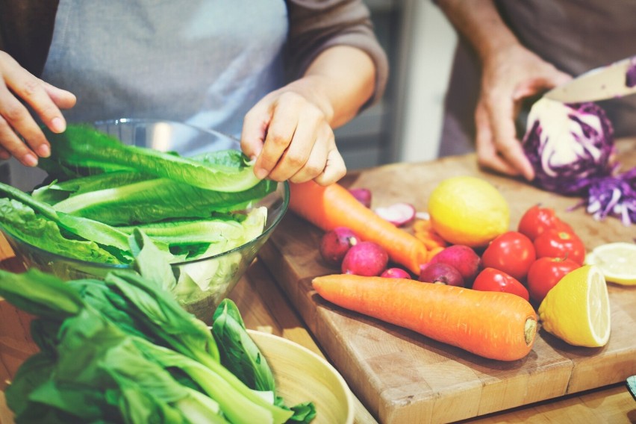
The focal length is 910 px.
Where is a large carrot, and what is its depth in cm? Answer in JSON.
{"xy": [440, 312], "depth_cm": 77.2}
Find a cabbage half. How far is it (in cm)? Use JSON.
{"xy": [569, 145], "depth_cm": 105.0}
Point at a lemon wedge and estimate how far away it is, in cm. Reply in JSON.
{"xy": [578, 308], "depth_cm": 75.4}
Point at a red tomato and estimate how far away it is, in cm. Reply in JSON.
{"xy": [499, 283], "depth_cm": 80.1}
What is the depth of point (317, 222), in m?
0.939
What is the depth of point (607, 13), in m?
1.117
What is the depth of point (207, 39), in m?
0.959
